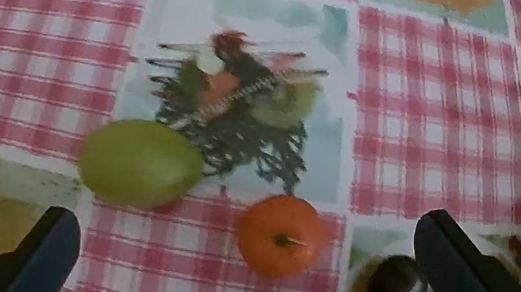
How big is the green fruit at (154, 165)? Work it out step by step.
Actual size ≈ 5.7 cm
Opposite edges: (77, 158), (204, 170)
Apparent size = √((204 − 77)² + (170 − 158)²) = 128 px
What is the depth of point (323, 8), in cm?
23.6
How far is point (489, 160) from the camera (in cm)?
20.8
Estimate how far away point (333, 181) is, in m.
0.20
